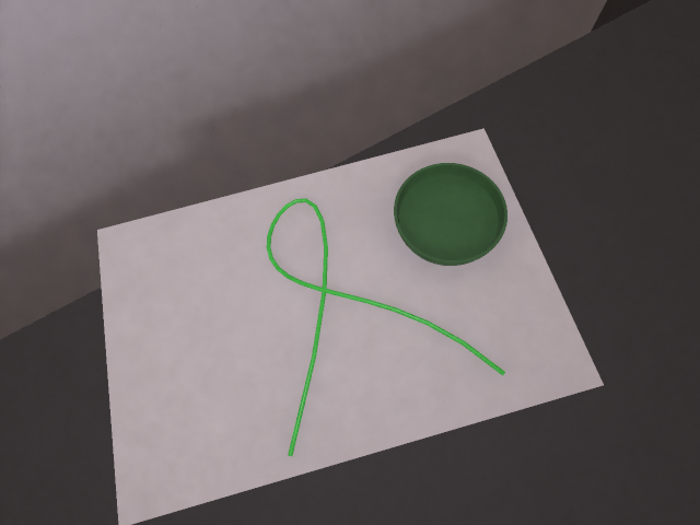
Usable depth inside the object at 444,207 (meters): 0.012 m
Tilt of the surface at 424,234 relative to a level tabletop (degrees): 0 degrees
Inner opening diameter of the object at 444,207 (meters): 0.092 m
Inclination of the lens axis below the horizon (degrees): 69 degrees
